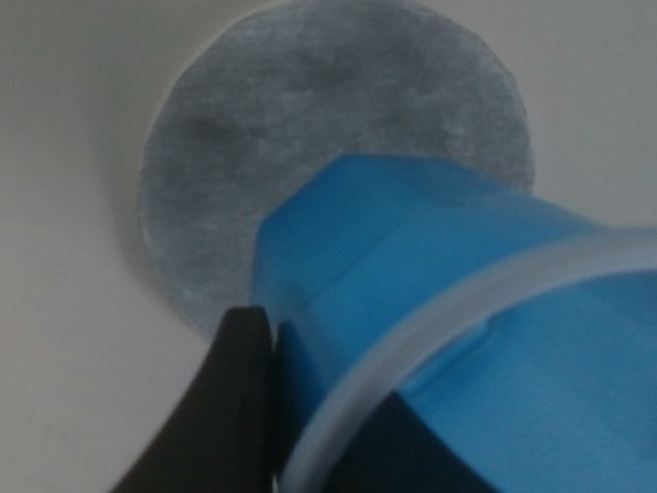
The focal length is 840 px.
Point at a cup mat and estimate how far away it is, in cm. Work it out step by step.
Pixel: (299, 101)
Opposite edges: (141, 214), (493, 56)
Apparent size = √((493 - 141)² + (214 - 56)²) = 386 px
Physical size ≈ 8.6 cm
Depth = focal length · physical size / apparent size = 840 · 8.6 / 386 = 18.7 cm
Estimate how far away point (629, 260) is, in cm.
19.8
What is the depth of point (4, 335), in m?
0.19
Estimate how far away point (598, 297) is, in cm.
18.1
